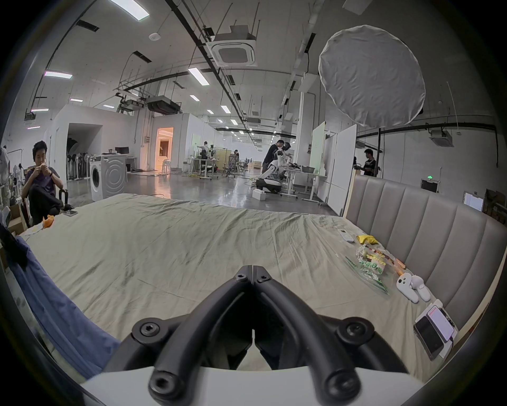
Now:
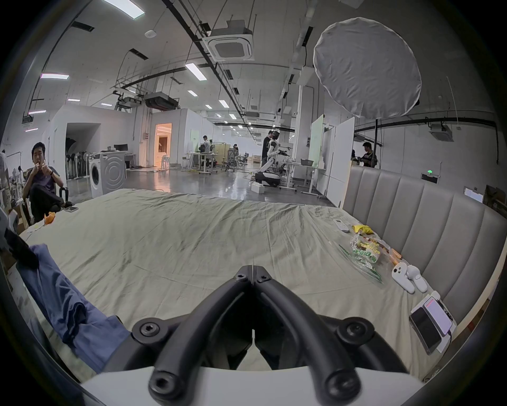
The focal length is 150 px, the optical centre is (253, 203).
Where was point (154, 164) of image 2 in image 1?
[155, 168]
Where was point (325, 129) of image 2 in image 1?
[327, 136]
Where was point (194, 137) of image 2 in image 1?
[195, 142]
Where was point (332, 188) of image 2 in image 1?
[333, 195]
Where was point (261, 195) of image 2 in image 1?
[262, 202]
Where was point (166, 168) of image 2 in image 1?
[167, 172]
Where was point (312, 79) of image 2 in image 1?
[313, 86]
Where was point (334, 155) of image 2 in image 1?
[335, 162]
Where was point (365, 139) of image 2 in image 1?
[365, 145]
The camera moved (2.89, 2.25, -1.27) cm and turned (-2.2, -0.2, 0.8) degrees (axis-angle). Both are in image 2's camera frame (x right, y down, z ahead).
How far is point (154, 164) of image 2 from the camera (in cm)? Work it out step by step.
Same point in image 1: (155, 168)
Lens distortion: too large to triangulate
Estimated depth ≈ 628.9 cm
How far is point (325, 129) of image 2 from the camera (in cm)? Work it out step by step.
Same point in image 1: (327, 136)
Lens distortion: too large to triangulate
Estimated depth ≈ 363.4 cm
